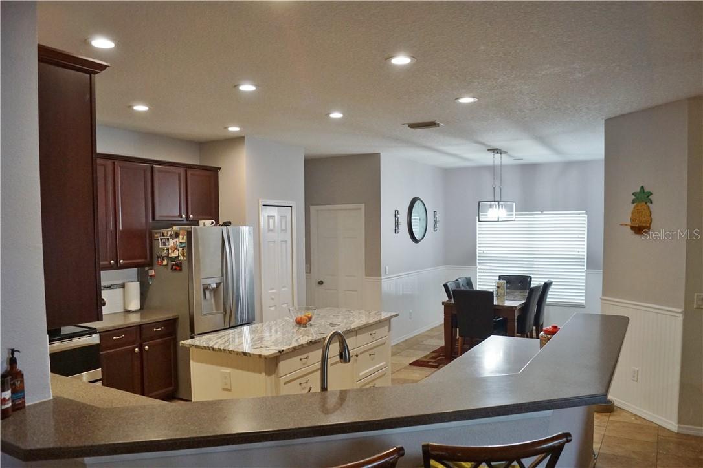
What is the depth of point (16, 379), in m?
2.000
